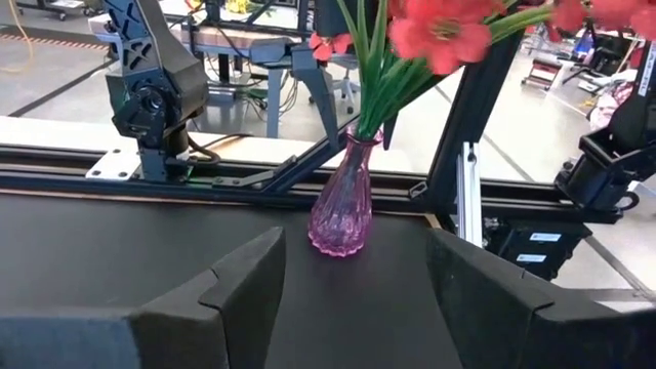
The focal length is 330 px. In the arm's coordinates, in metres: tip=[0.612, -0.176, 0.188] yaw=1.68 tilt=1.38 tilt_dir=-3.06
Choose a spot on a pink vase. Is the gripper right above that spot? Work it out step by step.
Pink vase: at (343, 205)
Going straight down, the gripper lands: below the picture
Error right in the picture ≈ 0.016 m
Error up in the picture ≈ 0.189 m
Picture right, in the arm's axes = (cos(yaw), sin(yaw)) = (cos(1.68), sin(1.68)) = (-0.109, 0.994)
Picture up, in the arm's axes = (-sin(yaw), cos(yaw)) = (-0.994, -0.109)
Move = error right · picture right + error up · picture up = 0.016 · (-0.109, 0.994) + 0.189 · (-0.994, -0.109) = (-0.190, -0.005) m
Goal = tip + move = (0.612, -0.176) + (-0.190, -0.005) = (0.422, -0.181) m
Length of the move = √((-0.190)² + (-0.005)²) = 0.190 m
Lined up (within 0.02 m)? 0.190 ≥ 0.02, so no
